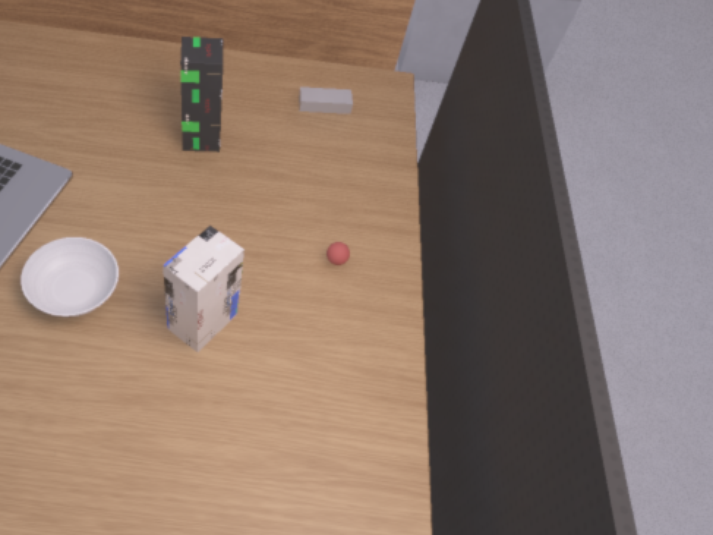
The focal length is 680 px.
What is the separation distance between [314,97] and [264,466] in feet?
2.48

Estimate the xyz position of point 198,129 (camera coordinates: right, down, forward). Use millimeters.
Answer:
(-287, -251, 1218)

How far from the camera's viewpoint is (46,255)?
103.6 centimetres

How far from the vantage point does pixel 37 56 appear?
1.33 meters

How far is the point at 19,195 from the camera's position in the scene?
1.11 metres

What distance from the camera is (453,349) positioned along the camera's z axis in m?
1.24

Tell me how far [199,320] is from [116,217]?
315 mm

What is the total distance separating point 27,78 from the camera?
1.29 metres

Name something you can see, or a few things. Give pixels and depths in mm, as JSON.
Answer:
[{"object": "block", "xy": [325, 100], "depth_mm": 1369}, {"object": "box", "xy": [202, 288], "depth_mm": 890}]

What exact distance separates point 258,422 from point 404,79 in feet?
2.77

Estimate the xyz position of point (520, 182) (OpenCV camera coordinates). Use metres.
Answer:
(0.234, -0.122, 1.036)

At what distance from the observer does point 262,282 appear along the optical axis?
1119 mm

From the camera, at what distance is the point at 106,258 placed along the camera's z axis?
3.459ft

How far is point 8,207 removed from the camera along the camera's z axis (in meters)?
1.09
